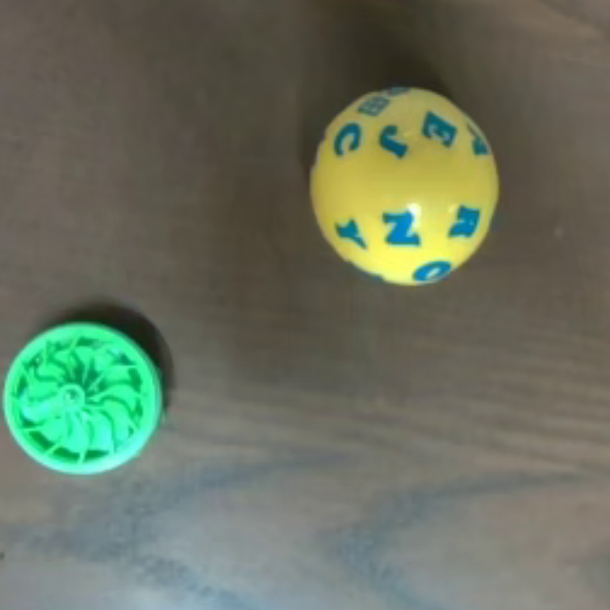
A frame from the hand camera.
Q: Is the width of the ball seen at (403, 175) above 40 millimeters? Answer in JSON.
A: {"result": true}
Q: Compared to 20 millimeters, is the green disc seen at (81, 390) wider? Answer in JSON.
A: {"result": true}
